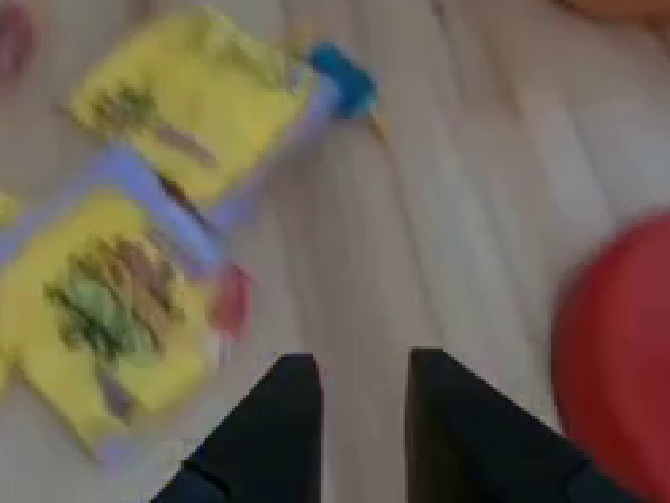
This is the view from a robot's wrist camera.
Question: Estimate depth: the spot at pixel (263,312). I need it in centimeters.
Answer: 30.0 cm.

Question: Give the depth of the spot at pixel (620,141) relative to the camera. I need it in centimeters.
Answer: 38.7 cm.

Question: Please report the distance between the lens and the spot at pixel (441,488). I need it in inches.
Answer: 3.3 in.

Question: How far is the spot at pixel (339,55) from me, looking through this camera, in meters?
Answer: 0.347 m.

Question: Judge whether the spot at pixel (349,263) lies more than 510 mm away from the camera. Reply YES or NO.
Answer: NO.

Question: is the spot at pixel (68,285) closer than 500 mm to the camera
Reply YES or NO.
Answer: YES.

